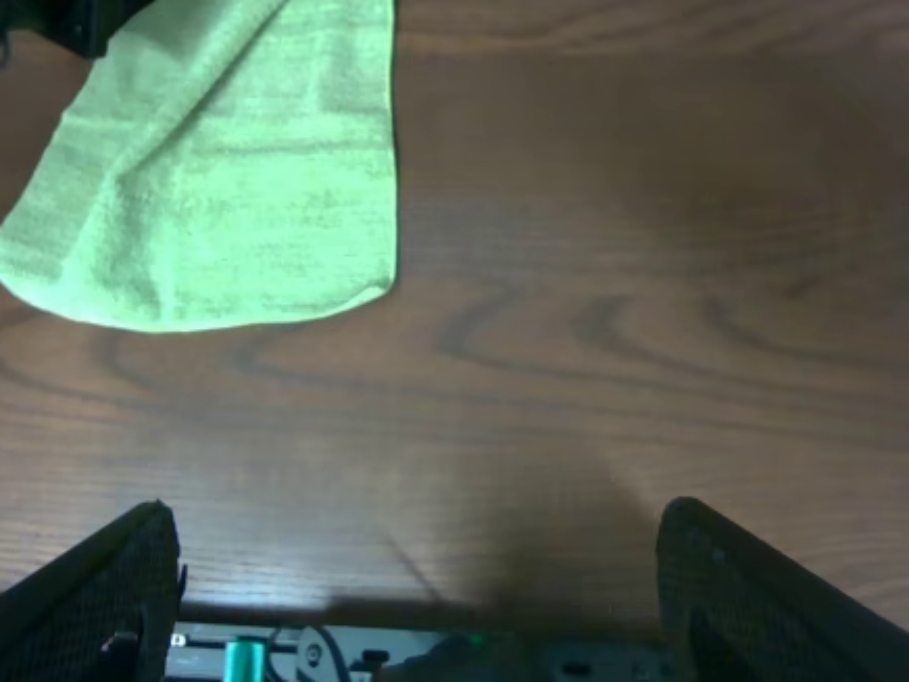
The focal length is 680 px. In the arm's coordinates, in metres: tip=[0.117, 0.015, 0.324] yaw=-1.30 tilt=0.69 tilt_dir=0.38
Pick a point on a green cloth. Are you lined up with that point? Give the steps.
Green cloth: pixel (203, 215)
Going straight down, the gripper lands at: (455, 500)
Error right in the picture ≈ -0.176 m
Error up in the picture ≈ 0.190 m
Picture right, in the arm's axes = (cos(yaw), sin(yaw)) = (cos(-1.30), sin(-1.30)) = (0.267, -0.964)
Picture up, in the arm's axes = (-sin(yaw), cos(yaw)) = (0.964, 0.267)
Move = error right · picture right + error up · picture up = -0.176 · (0.267, -0.964) + 0.190 · (0.964, 0.267) = (0.136, 0.220) m
New position = tip + move = (0.117, 0.015) + (0.136, 0.220) = (0.253, 0.235) m
Distance to move = √(0.136² + 0.220²) = 0.259 m
Lined up (within 0.02 m)? 0.259 ≥ 0.02, so no
